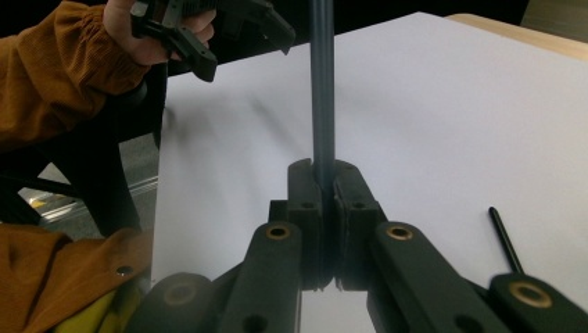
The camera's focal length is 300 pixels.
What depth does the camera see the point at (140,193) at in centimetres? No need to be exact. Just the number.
133
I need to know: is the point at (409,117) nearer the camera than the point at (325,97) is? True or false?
false
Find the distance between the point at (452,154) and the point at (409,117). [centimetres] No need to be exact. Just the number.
7
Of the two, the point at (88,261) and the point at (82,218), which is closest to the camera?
point at (88,261)
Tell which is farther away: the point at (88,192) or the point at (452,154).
point at (88,192)
